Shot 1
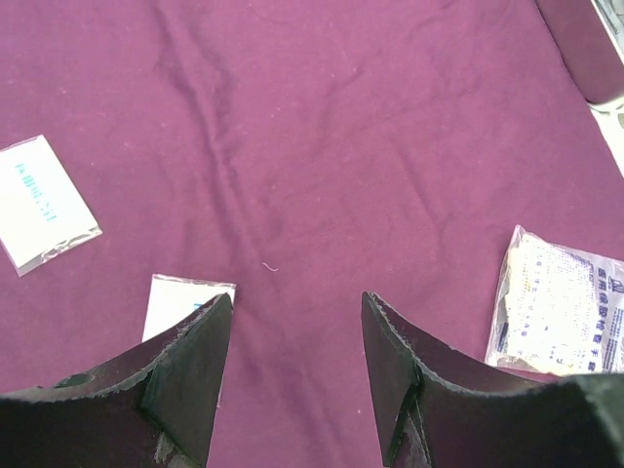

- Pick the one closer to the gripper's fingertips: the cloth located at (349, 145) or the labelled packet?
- The cloth.
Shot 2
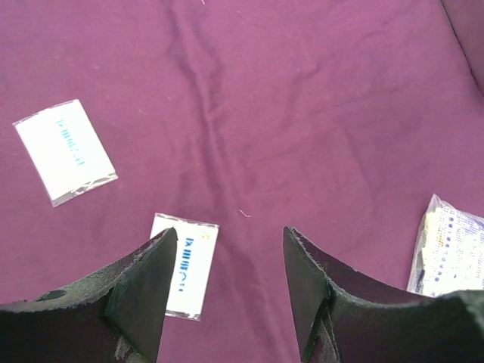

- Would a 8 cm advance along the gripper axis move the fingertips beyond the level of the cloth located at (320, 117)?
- Nope.
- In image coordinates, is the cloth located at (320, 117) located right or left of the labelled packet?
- Right.
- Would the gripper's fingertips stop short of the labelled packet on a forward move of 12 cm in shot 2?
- Nope.
